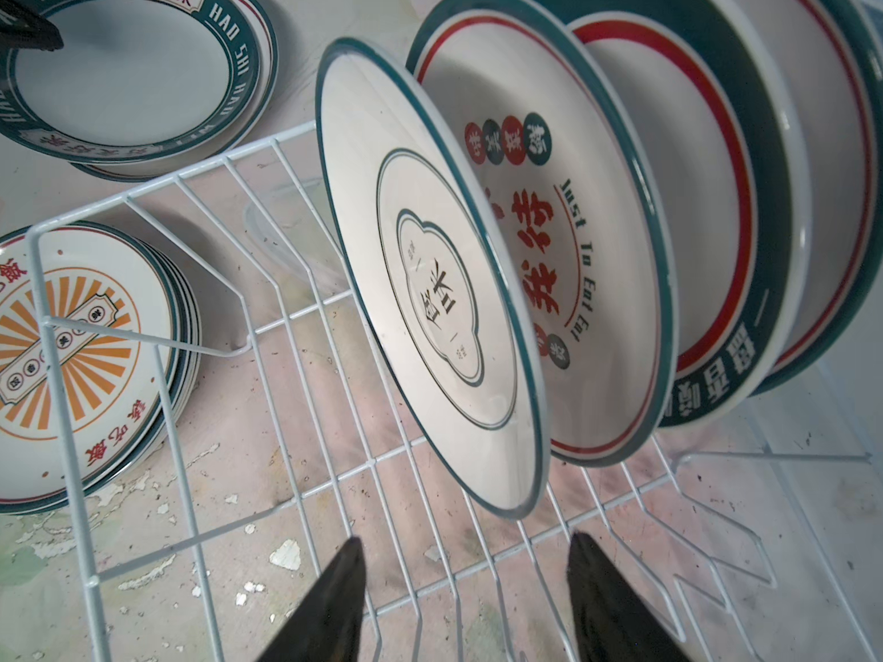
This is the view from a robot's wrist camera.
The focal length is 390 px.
<question>Compute the displacement from the fingertips to the plate near (416,227) in the end-effector frame. In cm, please. Round it. Format: JSON Use signs: + is right and up and forward.</question>
<answer>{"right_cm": -2, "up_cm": 5, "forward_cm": 11}</answer>
